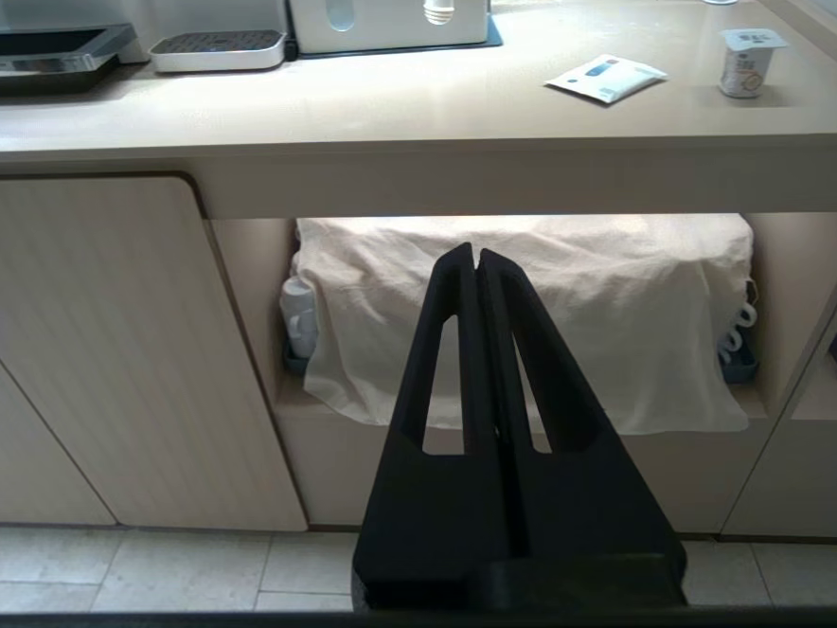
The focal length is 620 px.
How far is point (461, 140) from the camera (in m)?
0.67
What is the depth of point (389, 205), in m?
0.73
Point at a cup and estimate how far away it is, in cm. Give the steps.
Position in the image: (745, 62)
Edge pixels: (750, 97), (754, 28)
Size in pixels = √((754 − 750)² + (97 − 28)²) = 69 px
Actual size ≈ 7.6 cm
Depth = focal length × actual size ÷ size in pixels = 620 × 7.6 ÷ 69 = 68.3 cm
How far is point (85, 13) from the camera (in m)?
0.86
